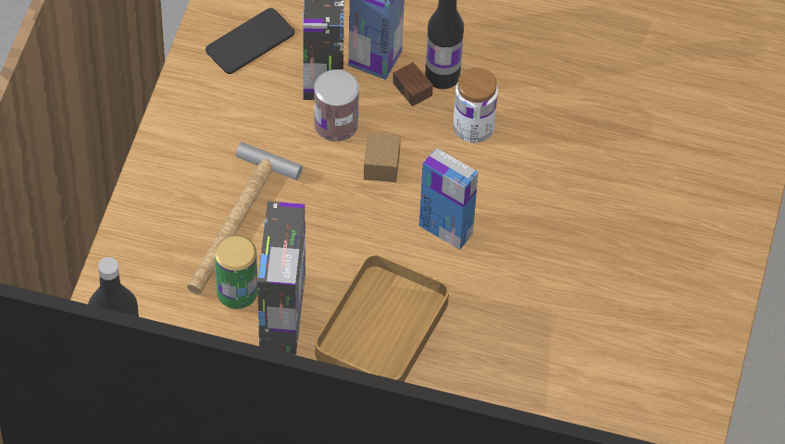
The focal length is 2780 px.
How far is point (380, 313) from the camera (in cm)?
445.4
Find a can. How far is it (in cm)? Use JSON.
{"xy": [336, 104], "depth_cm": 455.3}
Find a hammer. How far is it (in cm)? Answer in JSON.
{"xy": [243, 203], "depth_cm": 453.8}
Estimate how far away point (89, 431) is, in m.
4.183
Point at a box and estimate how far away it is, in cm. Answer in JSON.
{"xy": [321, 40], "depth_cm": 455.2}
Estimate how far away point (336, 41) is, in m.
4.554
